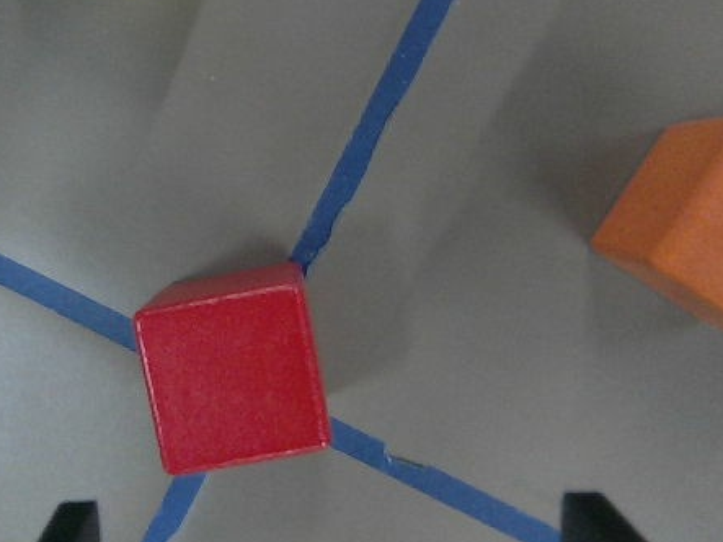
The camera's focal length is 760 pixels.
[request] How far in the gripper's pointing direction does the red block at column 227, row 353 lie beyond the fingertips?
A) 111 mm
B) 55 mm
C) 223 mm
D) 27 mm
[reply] B)
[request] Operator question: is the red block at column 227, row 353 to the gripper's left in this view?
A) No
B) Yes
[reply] B)
